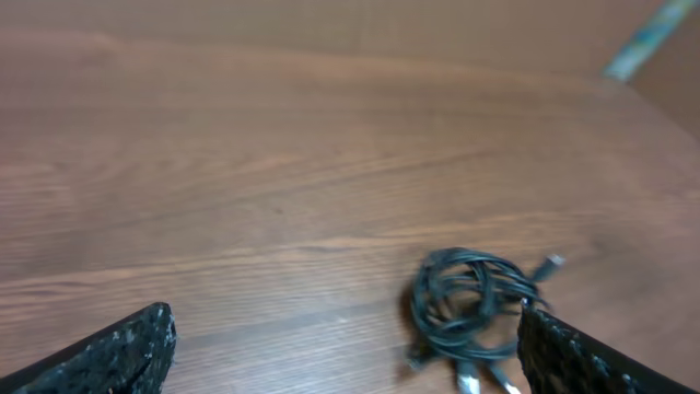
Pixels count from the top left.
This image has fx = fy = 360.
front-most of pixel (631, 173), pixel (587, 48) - pixel (631, 173)
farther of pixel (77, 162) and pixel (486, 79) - pixel (486, 79)
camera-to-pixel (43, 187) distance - 0.32 m
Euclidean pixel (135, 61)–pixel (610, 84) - 1.01 m
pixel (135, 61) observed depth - 0.46 m
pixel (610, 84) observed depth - 0.86 m
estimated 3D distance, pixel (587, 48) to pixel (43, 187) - 1.01 m
